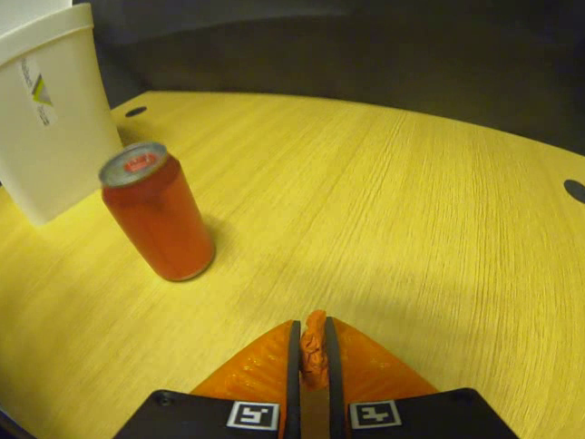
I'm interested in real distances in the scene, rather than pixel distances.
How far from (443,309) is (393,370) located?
0.12 m

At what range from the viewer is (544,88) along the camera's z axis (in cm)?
27.0

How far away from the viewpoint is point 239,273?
0.23 meters

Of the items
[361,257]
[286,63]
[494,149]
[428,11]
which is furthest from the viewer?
[286,63]

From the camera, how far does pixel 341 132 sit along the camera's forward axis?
0.39 m

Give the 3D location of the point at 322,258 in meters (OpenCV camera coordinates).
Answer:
(0.025, 0.037, 0.241)

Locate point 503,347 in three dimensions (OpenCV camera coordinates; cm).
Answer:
(15.5, 11.4, 15.4)

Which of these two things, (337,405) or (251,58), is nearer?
(337,405)

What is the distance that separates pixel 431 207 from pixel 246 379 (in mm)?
253

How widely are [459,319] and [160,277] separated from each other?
24.9cm

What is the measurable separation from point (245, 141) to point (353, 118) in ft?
0.57

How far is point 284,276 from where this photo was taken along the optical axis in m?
0.23

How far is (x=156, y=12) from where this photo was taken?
1.340ft

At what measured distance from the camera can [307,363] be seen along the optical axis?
113 mm

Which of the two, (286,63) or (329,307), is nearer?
(329,307)

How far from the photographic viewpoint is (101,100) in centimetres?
29.0

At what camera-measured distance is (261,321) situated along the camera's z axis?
0.660 ft
